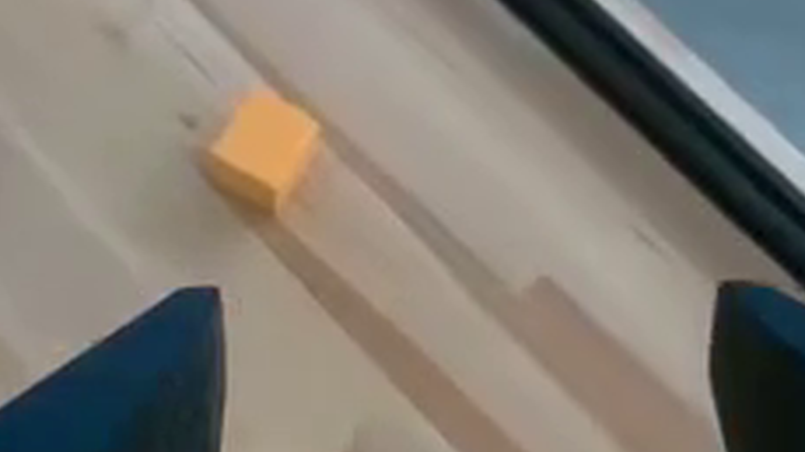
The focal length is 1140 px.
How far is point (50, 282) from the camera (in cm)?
41.4
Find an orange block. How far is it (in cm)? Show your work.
Pixel: (264, 148)
Edge pixels: (235, 194), (293, 107)
Size in the image = sqrt((293 - 235)^2 + (194 - 107)^2) = 105 px
Actual size ≈ 3.8 cm
Depth = focal length * actual size / size in the image = 1140 * 3.8 / 105 = 41.3 cm
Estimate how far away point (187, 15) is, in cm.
46.0
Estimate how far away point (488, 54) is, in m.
0.464
